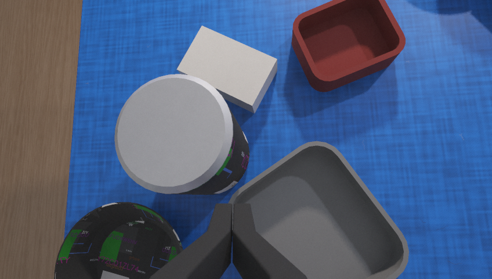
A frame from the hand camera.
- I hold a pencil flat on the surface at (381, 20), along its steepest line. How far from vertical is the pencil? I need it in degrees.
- About 0 deg
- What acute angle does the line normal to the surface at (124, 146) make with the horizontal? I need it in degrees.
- About 90 deg
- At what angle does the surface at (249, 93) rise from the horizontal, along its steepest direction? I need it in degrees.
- About 0 deg
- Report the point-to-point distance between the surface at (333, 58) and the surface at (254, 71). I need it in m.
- About 0.078m
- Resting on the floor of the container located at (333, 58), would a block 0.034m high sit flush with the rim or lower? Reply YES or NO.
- NO
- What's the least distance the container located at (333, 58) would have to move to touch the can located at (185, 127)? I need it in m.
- About 0.078m
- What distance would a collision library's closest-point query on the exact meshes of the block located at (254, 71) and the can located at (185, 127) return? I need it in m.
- About 0.017m
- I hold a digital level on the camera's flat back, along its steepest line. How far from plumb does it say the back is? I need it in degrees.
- About 78 deg
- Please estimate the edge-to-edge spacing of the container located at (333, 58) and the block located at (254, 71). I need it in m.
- About 0.023m
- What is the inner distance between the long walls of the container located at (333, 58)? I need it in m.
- About 0.059m
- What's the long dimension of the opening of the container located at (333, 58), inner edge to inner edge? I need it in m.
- About 0.074m
